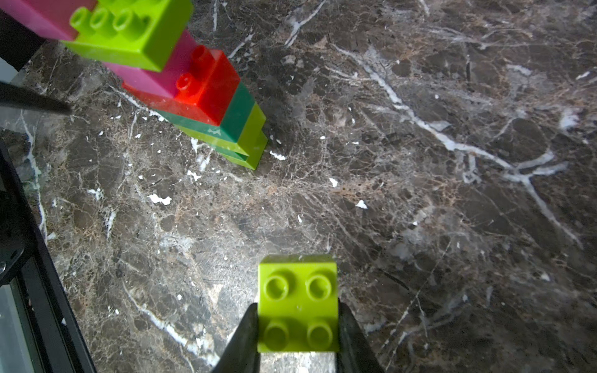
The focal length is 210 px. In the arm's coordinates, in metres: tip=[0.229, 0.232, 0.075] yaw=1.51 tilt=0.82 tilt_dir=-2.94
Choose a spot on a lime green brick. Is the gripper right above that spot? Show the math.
Lime green brick: at (298, 290)
Going straight down, the gripper lands at: (297, 311)
Offset right in the image ≈ 0.004 m
Offset up in the image ≈ 0.009 m
Image right, in the arm's axes = (cos(yaw), sin(yaw)) = (cos(1.51), sin(1.51)) = (0.061, 0.998)
Image up, in the arm's axes = (-sin(yaw), cos(yaw)) = (-0.998, 0.061)
Move = offset right × image right + offset up × image up = 0.004 × (0.061, 0.998) + 0.009 × (-0.998, 0.061) = (-0.009, 0.005) m
Target = tip + move = (0.229, 0.232) + (-0.009, 0.005) = (0.220, 0.237) m
Distance to move = √((-0.009)² + 0.005²) = 0.010 m
Lined up (within 0.02 m)? 0.010 < 0.02, so yes
